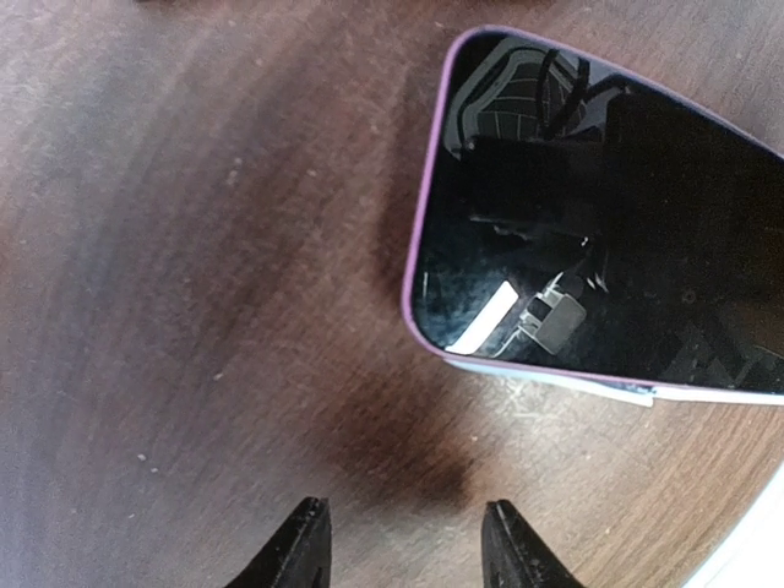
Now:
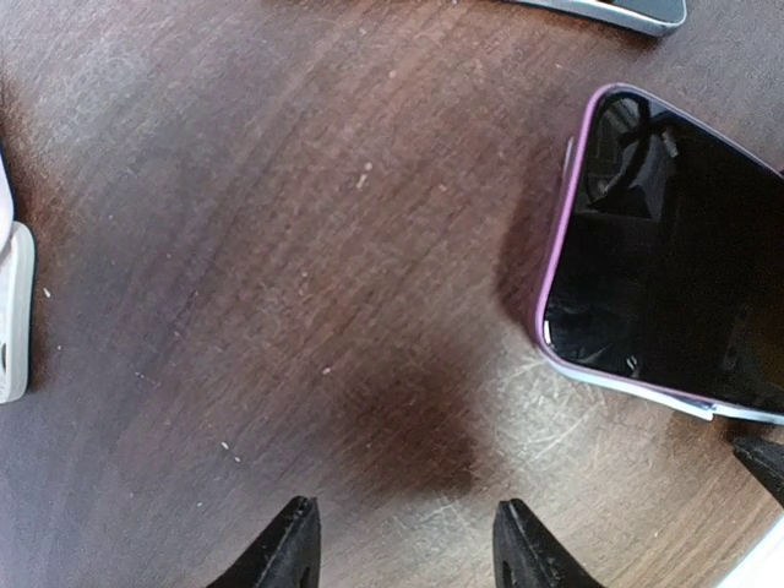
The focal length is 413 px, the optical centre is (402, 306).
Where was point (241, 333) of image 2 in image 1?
[139, 345]
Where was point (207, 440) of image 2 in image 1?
[126, 452]
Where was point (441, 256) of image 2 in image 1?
[316, 246]
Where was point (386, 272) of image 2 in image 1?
[262, 269]
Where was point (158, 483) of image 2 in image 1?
[93, 497]
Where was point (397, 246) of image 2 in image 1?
[270, 241]
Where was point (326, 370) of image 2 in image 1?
[217, 376]
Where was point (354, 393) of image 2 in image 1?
[247, 398]
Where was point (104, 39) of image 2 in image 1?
[10, 68]
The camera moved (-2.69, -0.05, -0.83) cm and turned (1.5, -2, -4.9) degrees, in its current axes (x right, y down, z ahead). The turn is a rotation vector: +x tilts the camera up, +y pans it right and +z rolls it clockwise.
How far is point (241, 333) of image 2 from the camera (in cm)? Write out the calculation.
Match in image 1: (139, 345)
Lens distortion: too large to triangulate
Depth by eye ≈ 11.4 cm
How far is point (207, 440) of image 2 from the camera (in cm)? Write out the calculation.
Match in image 1: (126, 452)
Lens distortion: too large to triangulate
Depth by eye ≈ 11.8 cm
